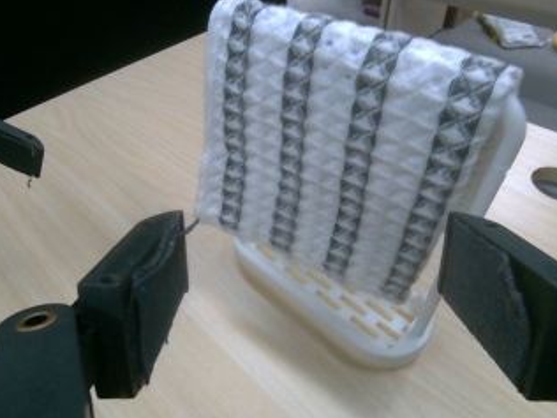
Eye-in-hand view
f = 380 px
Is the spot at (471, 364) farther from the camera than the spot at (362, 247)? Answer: Yes
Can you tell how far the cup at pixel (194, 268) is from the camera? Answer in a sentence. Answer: The camera can't see the cup from here.
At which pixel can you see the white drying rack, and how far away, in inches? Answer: (346, 318), 10.6 in
